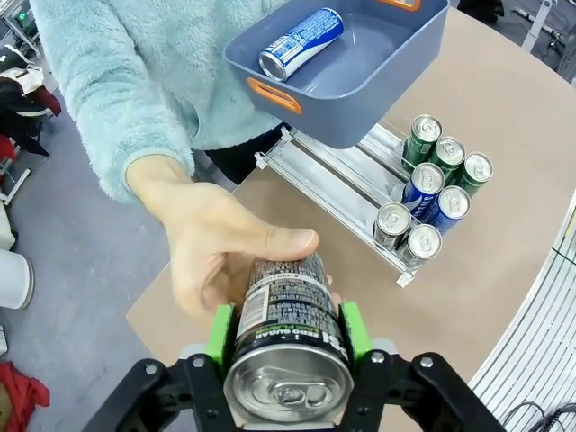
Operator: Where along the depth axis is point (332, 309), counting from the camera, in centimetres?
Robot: 13.9 cm
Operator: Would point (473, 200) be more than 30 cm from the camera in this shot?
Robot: yes
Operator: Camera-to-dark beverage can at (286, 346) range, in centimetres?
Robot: 10.1 cm
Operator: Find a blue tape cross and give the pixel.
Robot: blue tape cross not visible
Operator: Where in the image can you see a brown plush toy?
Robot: brown plush toy not visible
